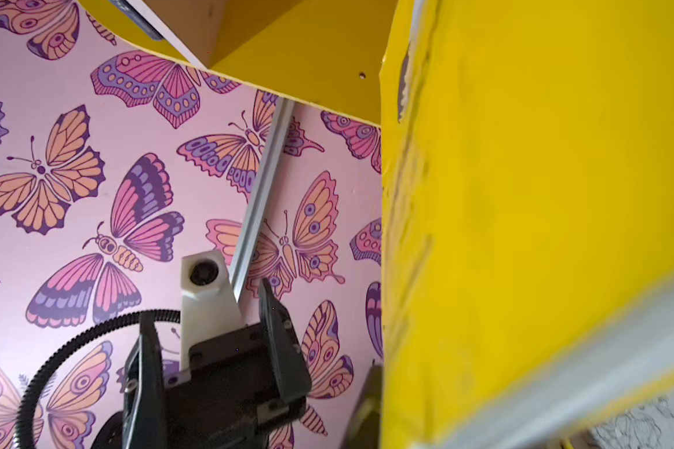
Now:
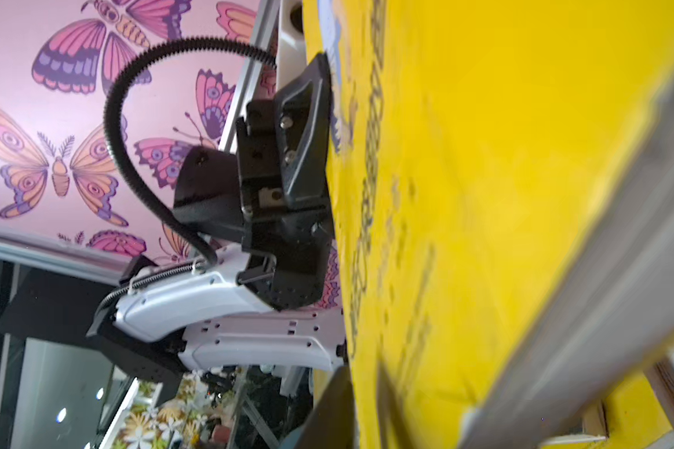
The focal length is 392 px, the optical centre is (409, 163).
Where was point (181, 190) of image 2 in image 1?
moved
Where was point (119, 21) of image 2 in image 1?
[116, 251]
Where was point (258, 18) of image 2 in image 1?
[244, 228]
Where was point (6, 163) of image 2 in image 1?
out of view
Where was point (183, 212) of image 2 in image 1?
moved
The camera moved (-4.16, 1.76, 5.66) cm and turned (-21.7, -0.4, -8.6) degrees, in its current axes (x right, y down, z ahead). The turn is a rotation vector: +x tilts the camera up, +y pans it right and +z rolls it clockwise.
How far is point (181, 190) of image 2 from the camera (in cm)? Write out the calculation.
Match in image 1: it moved, so can't triangulate
Depth by eye ≈ 28.9 cm
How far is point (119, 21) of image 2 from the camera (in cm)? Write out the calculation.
Match in image 1: (116, 251)
Lens distortion: small, but non-square pixels can throw off triangulation
Depth by eye ≈ 62.0 cm
